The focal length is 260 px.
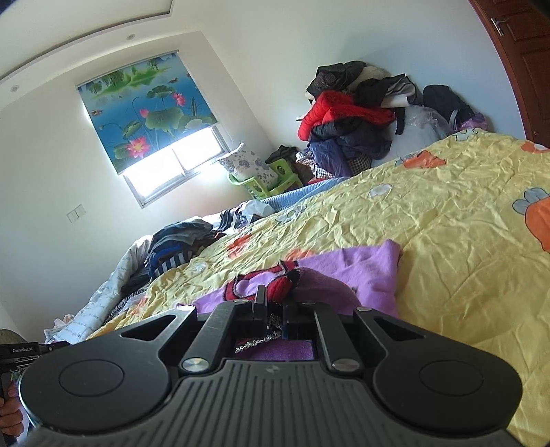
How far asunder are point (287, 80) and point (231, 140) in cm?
92.3

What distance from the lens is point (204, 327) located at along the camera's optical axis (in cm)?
7.6

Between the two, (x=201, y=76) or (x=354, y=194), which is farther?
(x=201, y=76)

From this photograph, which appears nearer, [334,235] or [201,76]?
[334,235]

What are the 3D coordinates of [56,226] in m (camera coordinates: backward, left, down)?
(-1.680, 1.906, -0.034)

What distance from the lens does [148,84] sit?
2.215 metres

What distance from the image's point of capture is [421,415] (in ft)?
0.116

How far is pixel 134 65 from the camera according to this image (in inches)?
83.05

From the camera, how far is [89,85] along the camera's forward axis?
6.012 feet

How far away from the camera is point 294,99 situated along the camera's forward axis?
2.429m

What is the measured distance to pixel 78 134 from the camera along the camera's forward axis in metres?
1.809

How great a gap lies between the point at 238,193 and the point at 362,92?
5.503 feet

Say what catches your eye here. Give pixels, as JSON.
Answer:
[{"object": "striped red hem", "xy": [278, 287]}]

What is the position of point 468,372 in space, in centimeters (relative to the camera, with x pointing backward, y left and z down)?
(-4.3, -5.0, 3.6)

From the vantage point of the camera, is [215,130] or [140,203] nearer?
[140,203]

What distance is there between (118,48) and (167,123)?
1.223 meters

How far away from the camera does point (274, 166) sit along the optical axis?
259.0 centimetres

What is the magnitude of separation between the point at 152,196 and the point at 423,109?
235.8cm
